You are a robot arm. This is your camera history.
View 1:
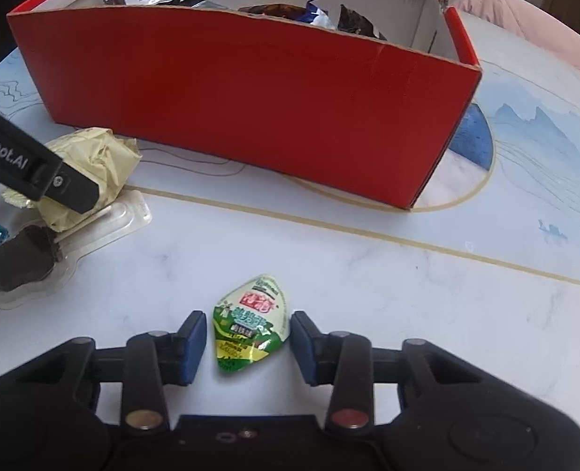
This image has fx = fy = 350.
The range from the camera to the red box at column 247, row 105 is 172 mm.
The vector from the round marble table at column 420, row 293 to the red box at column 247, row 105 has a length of 139 mm.
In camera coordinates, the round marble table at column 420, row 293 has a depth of 187 mm.
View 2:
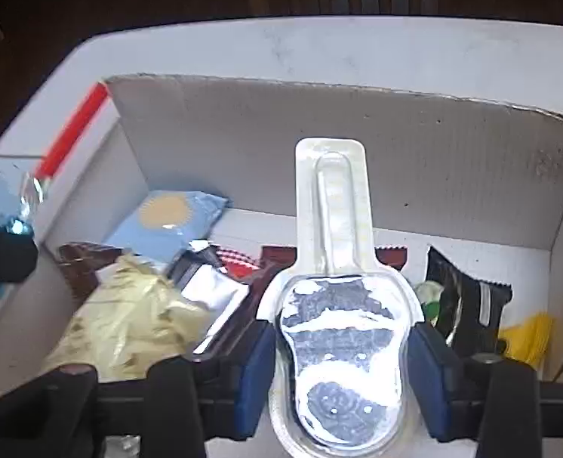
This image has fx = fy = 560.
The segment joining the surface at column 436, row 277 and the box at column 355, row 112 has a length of 94 mm.
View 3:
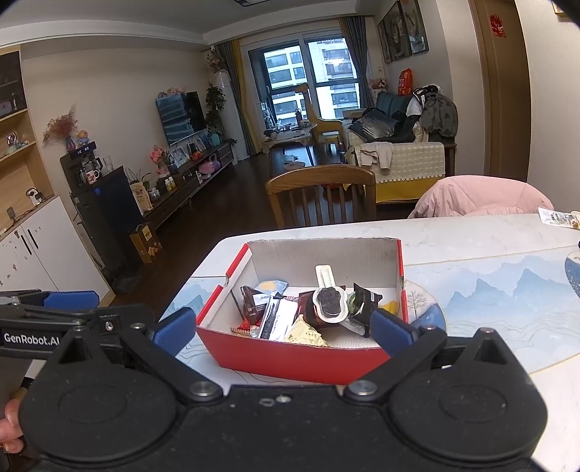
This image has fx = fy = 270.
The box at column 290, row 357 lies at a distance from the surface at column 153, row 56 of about 4013 mm.
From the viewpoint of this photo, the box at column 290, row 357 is 313 mm away.
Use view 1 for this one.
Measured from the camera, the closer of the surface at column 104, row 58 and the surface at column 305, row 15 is the surface at column 104, row 58.
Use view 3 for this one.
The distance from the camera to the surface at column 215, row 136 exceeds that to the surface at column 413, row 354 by 4038 mm.
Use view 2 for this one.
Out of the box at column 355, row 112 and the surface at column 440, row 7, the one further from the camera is the surface at column 440, row 7.
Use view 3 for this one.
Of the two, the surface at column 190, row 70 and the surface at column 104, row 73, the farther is the surface at column 190, row 70.
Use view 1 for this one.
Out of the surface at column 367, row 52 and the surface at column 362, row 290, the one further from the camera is the surface at column 362, row 290.
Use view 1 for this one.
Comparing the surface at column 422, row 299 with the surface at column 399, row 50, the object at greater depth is the surface at column 422, row 299.
